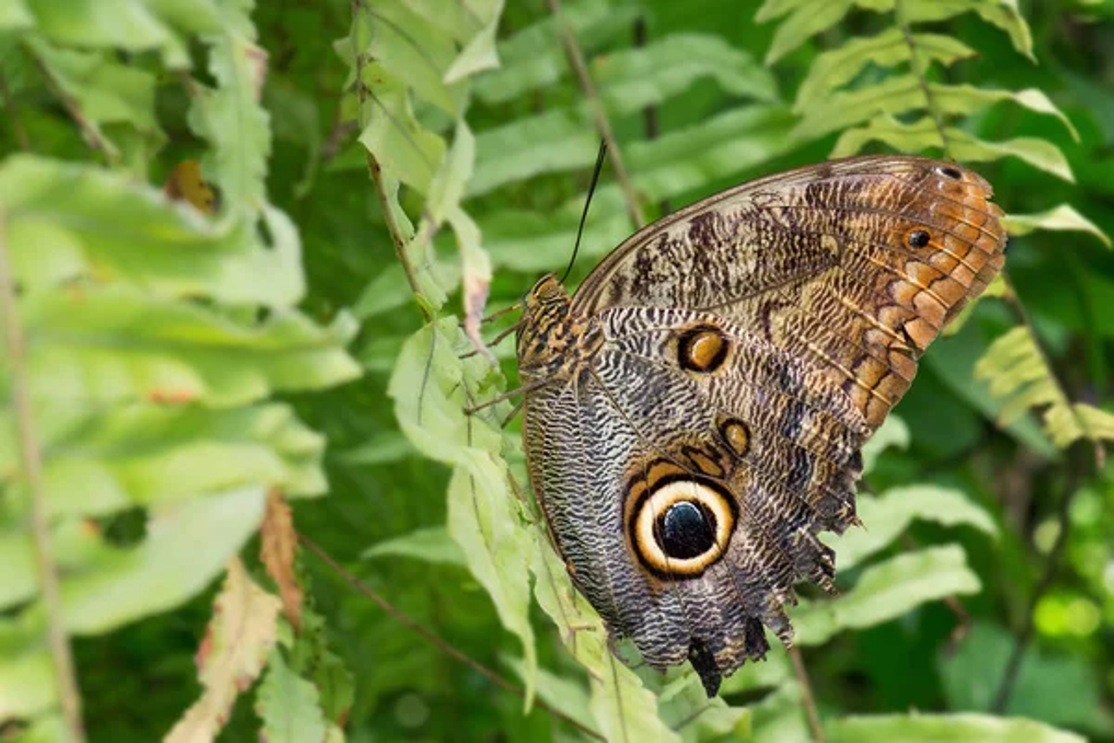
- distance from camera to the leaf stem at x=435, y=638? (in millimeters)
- ~284 millimeters.
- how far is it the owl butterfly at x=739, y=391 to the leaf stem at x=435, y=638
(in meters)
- ~0.066 meters.
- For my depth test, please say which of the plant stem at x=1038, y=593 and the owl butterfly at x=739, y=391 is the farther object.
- The plant stem.
